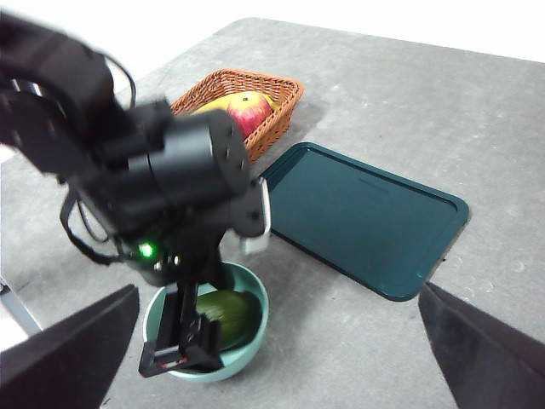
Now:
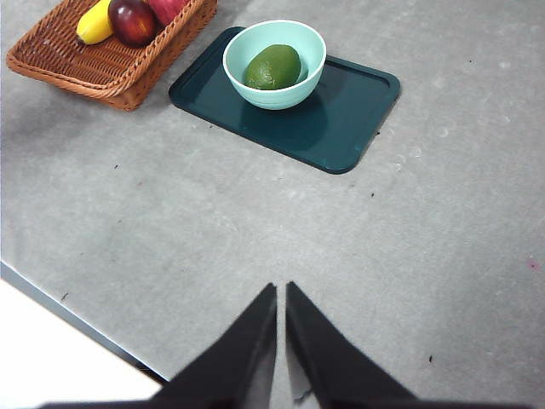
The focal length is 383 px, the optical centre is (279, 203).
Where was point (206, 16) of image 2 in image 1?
[279, 132]
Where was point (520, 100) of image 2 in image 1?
out of view
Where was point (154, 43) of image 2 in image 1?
hidden
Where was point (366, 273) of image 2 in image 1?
out of view
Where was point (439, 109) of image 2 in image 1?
[514, 240]
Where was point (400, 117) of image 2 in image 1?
[469, 244]
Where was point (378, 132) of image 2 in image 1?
[444, 259]
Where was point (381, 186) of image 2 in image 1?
hidden
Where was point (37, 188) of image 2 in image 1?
[104, 282]
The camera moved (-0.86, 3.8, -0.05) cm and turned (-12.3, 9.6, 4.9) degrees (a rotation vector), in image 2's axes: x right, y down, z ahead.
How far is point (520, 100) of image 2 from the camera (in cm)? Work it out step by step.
In image 1: out of view, so can't triangulate
Depth ≈ 45.3 cm
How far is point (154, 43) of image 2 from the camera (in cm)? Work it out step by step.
In image 1: hidden, so can't triangulate
Depth ≈ 47.2 cm
